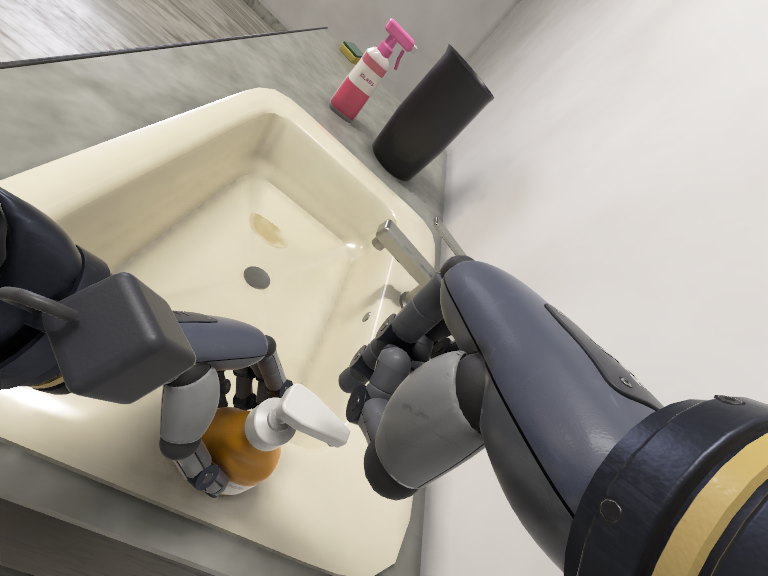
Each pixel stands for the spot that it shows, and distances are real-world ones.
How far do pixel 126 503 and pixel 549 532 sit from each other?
297 mm

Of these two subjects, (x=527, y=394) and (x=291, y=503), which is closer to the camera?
(x=527, y=394)

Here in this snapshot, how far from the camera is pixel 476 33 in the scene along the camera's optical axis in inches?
112.83

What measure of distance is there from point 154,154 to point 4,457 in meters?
0.334

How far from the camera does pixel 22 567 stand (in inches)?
21.31

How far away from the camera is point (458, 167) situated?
1.179 metres

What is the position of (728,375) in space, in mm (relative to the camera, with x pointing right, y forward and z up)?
(263, 263, -67)

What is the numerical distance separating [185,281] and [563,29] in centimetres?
148.1

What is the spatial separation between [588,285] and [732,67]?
36.4cm

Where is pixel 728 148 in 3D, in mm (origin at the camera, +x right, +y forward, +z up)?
(388, 387, 157)

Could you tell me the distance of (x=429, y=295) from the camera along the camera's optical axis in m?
0.147

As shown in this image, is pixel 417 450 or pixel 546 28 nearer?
pixel 417 450

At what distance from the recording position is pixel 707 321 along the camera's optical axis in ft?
0.973

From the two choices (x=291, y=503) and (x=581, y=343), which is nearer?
(x=581, y=343)

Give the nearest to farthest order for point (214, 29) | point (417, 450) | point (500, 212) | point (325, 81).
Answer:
1. point (417, 450)
2. point (500, 212)
3. point (325, 81)
4. point (214, 29)

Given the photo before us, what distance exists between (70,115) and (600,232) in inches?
25.61

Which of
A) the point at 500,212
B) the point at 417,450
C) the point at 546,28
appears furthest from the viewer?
the point at 546,28

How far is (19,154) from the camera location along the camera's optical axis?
1.051 ft

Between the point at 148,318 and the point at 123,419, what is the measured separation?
0.243 m

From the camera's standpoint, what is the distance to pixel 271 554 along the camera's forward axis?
0.284 m

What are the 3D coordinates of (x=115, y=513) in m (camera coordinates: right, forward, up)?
(-0.185, 0.237, -0.155)

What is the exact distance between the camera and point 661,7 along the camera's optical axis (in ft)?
2.394

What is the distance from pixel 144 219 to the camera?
47.0 centimetres
